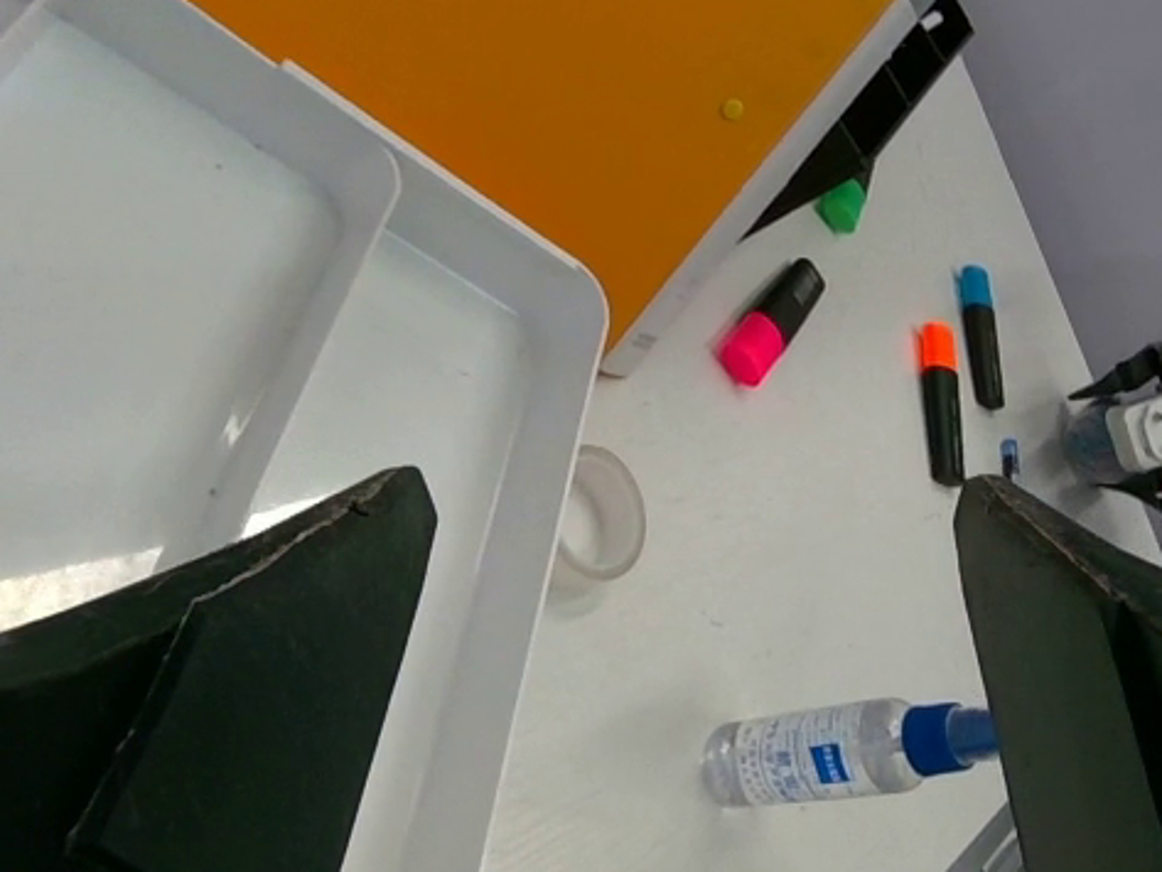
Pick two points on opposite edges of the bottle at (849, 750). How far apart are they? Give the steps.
Actual size ~ 2.9 cm
Edges: (845, 707), (854, 795)
Apparent size = sqrt((854 - 845)**2 + (795 - 707)**2) = 88 px
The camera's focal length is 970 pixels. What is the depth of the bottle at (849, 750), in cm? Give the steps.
Distance = focal length * actual size / apparent size = 970 * 2.9 / 88 = 32.0 cm
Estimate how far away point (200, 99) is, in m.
0.301
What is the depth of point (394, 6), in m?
0.314
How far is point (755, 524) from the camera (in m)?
0.446
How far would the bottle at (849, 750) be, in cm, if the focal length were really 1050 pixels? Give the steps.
Distance = focal length * actual size / apparent size = 1050 * 2.9 / 88 = 34.6 cm
